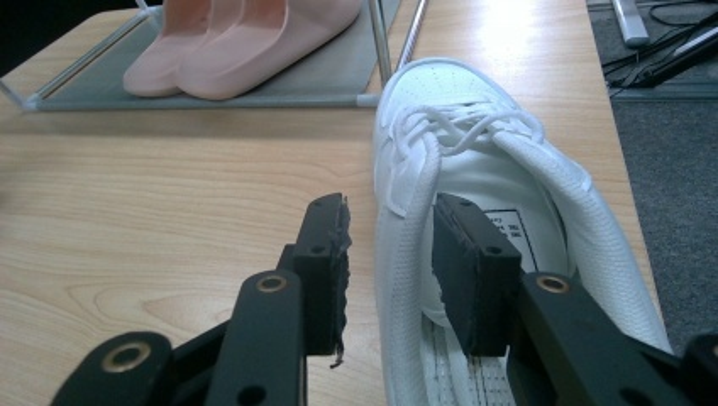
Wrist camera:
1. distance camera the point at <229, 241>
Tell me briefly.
Roughly 261 mm from the viewpoint.
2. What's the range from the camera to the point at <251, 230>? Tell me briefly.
Somewhere near 264 mm.
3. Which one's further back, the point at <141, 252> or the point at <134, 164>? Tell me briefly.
The more distant is the point at <134, 164>.
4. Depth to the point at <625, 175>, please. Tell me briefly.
About 231 mm.
